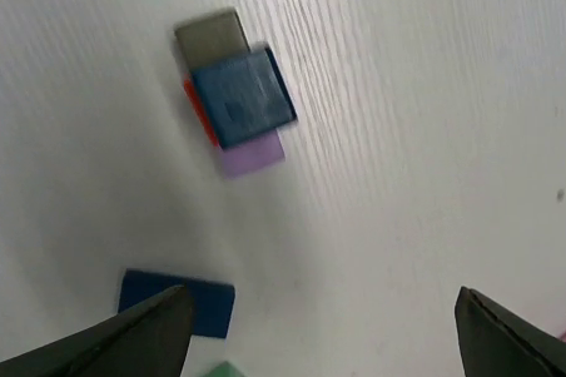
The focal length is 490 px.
- In the camera's view, shifting the gripper which way, right or left, would narrow the sideways gap to the long blue block located at x=214, y=298?
= left
- Dragging both straight at the camera, does the dark blue cube located at x=242, y=92 reach it before the long blue block located at x=214, y=298?
= yes
